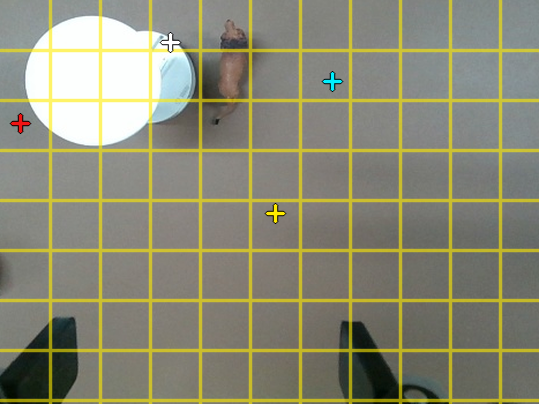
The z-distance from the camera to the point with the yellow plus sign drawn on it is 25 inches.
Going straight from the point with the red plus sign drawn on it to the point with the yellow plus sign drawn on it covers 15 inches.
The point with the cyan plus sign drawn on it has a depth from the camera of 24 inches.
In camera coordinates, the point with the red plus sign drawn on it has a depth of 23 inches.
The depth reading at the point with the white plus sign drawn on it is 22 inches.
